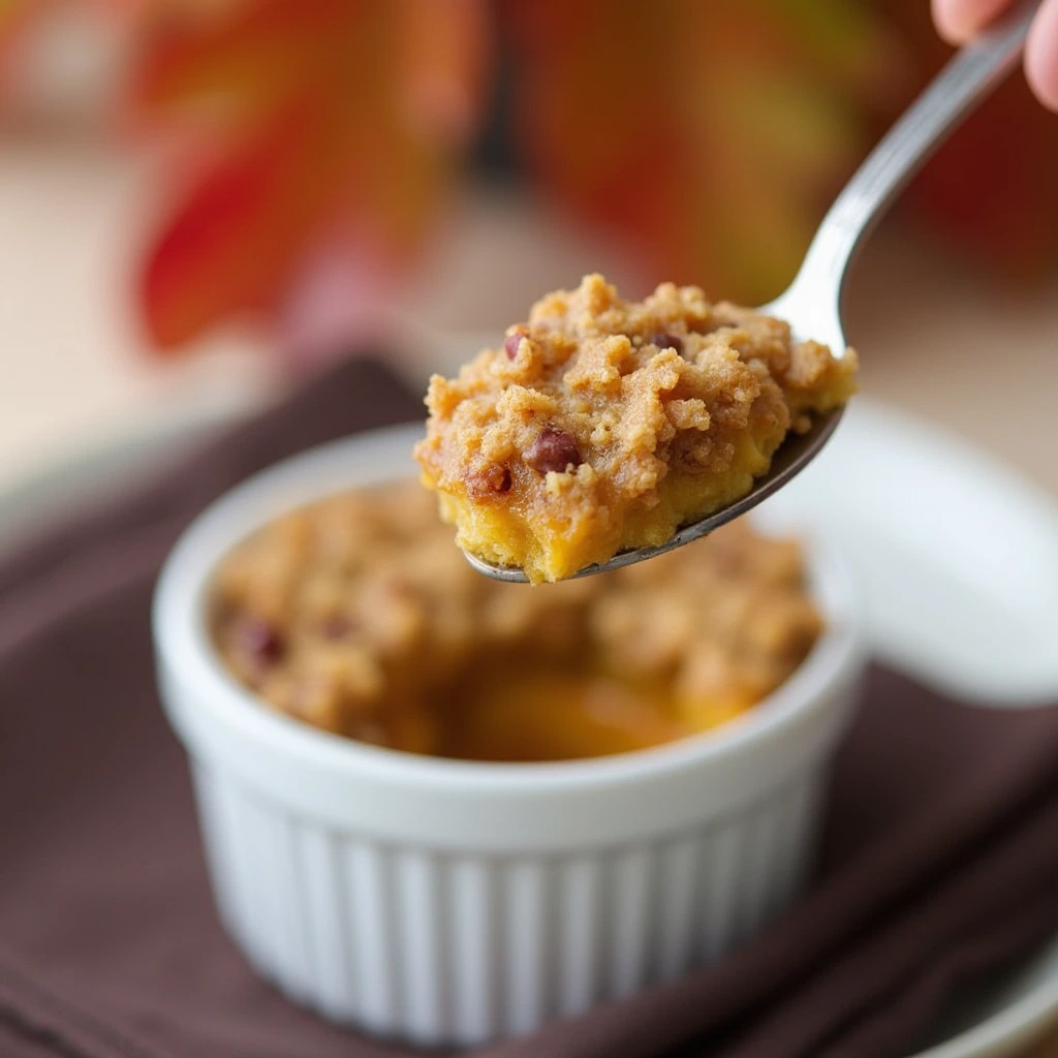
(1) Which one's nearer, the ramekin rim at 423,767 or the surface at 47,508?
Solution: The ramekin rim at 423,767.
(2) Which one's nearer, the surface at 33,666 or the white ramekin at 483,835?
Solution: The white ramekin at 483,835.
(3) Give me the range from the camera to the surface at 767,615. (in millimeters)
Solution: 315 millimeters.
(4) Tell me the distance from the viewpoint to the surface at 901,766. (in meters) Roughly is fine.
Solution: 0.34 meters.
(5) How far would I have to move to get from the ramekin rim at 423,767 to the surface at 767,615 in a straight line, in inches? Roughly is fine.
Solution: 2 inches.
